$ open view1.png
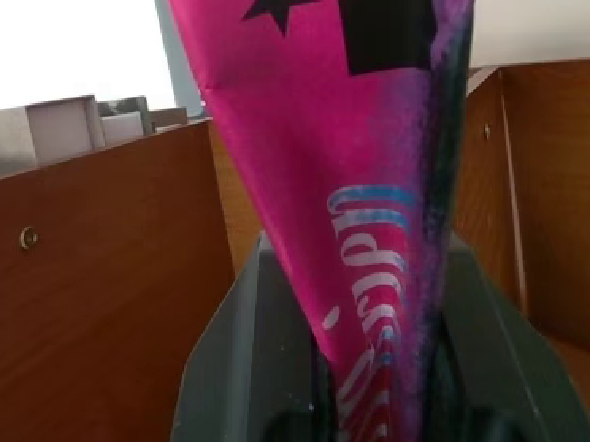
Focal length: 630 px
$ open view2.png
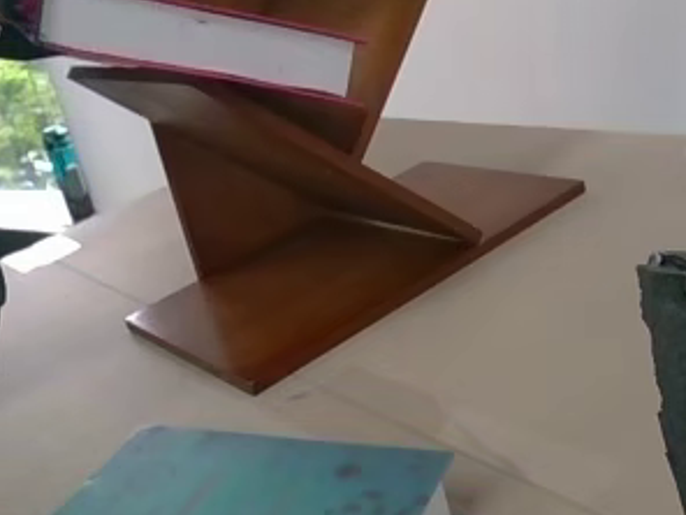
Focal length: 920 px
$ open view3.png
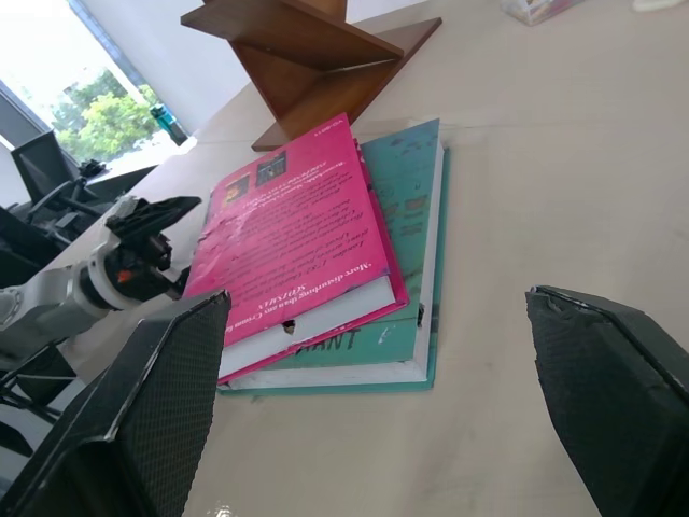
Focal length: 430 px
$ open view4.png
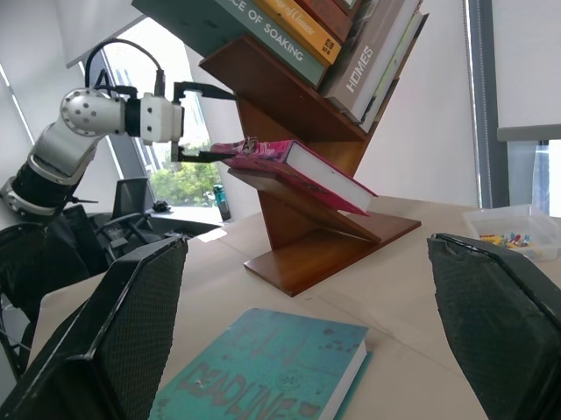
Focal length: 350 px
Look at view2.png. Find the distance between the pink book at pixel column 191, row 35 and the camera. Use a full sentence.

The z-distance from the camera to the pink book at pixel column 191, row 35 is 423 millimeters.

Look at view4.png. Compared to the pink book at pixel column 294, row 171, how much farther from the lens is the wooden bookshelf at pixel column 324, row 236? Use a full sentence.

With the pink book at pixel column 294, row 171 set to zero depth, the wooden bookshelf at pixel column 324, row 236 sits at 240 millimeters.

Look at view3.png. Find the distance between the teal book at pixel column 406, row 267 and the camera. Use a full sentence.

The image puts the teal book at pixel column 406, row 267 at a depth of 265 millimeters.

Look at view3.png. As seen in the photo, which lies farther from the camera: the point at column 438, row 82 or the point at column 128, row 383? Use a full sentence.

Measured from the camera, the farther of the point at column 438, row 82 and the point at column 128, row 383 is the point at column 438, row 82.

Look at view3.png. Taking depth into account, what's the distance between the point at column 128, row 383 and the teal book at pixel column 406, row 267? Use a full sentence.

The Euclidean distance from the point at column 128, row 383 to the teal book at pixel column 406, row 267 measures 215 millimeters.

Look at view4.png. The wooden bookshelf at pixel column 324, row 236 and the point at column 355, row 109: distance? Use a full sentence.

distance from the wooden bookshelf at pixel column 324, row 236 to the point at column 355, row 109 is roughly 241 millimeters

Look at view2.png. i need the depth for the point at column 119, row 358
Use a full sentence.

The point at column 119, row 358 sits 575 millimeters from the camera.

